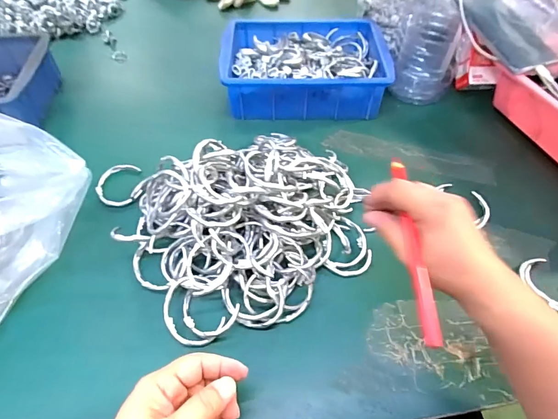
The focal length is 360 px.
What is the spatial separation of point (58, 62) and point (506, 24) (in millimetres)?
705

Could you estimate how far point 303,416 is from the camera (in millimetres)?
308

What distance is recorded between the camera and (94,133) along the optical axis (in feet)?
1.749

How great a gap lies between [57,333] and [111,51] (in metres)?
0.519

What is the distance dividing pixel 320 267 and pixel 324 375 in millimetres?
107

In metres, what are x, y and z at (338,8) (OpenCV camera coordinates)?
(0.125, -0.422, 0.753)

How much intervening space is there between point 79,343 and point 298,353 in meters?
0.213

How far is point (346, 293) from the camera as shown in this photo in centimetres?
37.6

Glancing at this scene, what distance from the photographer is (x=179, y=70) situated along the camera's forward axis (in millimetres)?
648

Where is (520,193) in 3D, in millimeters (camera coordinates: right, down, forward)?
(304, -20, 452)

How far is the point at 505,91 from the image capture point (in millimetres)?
510

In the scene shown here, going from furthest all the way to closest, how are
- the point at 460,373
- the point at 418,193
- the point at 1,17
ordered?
the point at 1,17, the point at 460,373, the point at 418,193

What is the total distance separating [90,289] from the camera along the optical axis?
374mm

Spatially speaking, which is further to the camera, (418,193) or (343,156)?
(343,156)

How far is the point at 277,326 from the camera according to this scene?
352mm

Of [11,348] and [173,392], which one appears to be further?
[11,348]

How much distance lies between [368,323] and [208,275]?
17.0 cm

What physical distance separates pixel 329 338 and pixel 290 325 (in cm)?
4.0

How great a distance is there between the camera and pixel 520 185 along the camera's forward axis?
18.12 inches

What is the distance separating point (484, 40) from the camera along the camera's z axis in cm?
48.7

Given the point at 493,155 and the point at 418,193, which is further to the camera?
the point at 493,155

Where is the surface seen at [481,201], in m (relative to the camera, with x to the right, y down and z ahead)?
(0.244, -0.010, 0.432)

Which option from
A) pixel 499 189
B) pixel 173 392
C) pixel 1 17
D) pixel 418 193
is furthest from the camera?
pixel 1 17
